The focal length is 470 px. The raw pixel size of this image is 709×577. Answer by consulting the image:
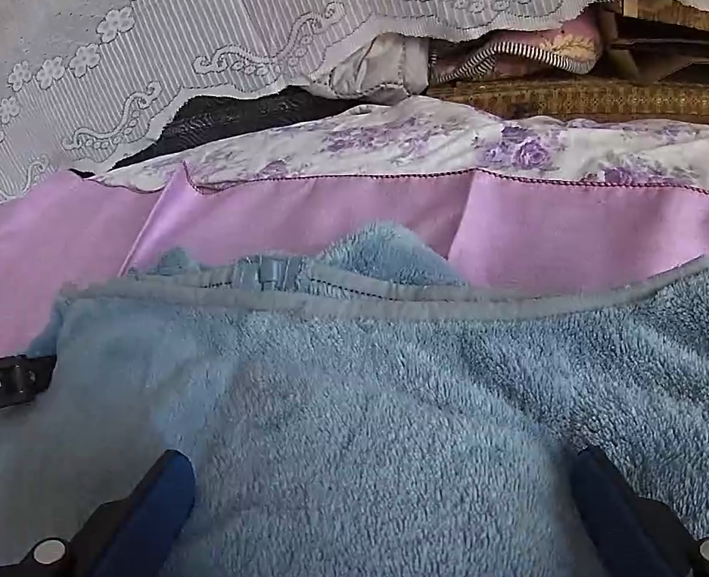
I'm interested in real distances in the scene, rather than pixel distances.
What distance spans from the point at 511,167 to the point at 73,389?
0.232m

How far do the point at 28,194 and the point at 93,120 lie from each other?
5.23 inches

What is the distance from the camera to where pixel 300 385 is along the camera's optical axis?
0.418 feet

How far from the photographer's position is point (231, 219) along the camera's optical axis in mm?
280

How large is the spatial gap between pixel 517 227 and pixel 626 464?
0.427ft

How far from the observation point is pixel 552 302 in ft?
0.423

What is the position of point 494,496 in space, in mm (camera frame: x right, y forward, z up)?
(31, 94, -46)

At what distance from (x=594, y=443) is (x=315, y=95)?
0.427m

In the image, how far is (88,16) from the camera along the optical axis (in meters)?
0.405

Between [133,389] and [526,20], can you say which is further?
[526,20]

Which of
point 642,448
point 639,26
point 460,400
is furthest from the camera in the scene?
point 639,26

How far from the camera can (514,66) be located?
0.380 m

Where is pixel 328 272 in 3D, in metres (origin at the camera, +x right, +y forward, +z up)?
(-0.009, 0.170, 0.006)

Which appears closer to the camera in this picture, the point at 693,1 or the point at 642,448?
the point at 642,448

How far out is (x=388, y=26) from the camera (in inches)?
14.69

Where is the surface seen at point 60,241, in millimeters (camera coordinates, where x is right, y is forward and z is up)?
(-258, 349, 46)

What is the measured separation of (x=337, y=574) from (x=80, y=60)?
58.5cm

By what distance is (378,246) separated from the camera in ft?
0.585

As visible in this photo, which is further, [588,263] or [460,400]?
[588,263]

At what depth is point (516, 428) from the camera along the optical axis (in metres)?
0.106

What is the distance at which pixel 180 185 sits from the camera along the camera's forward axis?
324 millimetres

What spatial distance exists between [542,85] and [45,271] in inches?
17.66

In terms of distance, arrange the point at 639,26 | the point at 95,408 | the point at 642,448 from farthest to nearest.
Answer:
the point at 639,26, the point at 95,408, the point at 642,448
